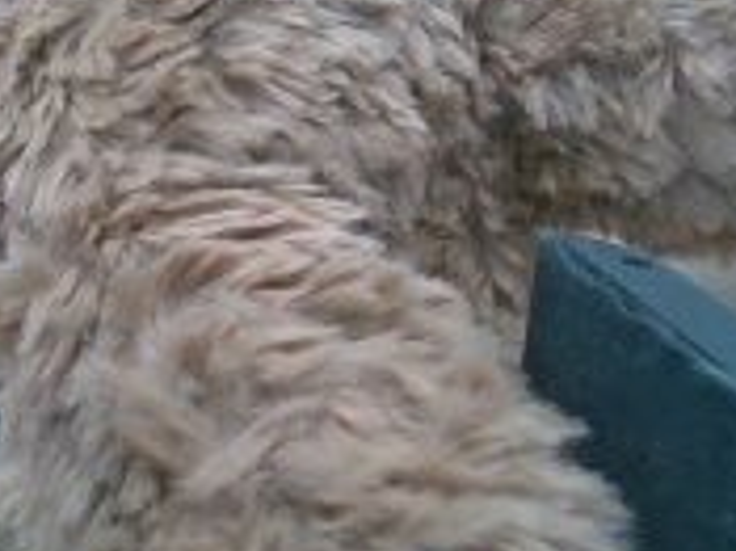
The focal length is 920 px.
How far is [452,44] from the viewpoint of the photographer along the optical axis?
14.0 centimetres

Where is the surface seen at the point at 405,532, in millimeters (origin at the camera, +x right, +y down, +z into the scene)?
(2, 18, 67)

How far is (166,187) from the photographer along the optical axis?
10.1 cm

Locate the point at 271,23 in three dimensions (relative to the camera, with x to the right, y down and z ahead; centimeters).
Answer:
(-1.4, -3.5, 12.7)

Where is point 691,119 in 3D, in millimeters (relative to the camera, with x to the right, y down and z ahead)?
(45, -23, 143)

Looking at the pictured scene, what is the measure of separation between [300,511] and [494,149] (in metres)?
0.092

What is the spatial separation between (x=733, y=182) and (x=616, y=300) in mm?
66

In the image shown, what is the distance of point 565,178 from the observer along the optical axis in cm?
14.8

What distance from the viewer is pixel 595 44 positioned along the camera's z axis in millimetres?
142

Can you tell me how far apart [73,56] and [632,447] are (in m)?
0.085

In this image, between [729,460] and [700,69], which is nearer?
[729,460]

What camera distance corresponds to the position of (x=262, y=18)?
0.417 feet

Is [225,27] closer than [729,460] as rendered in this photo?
No

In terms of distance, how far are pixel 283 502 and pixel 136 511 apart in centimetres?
1.2

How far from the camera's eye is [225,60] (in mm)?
123

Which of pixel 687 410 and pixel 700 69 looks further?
pixel 700 69

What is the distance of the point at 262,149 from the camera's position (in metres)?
0.120

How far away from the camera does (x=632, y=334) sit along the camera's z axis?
0.289 feet

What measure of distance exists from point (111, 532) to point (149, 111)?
2.50 inches

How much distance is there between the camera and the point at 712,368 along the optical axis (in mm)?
80
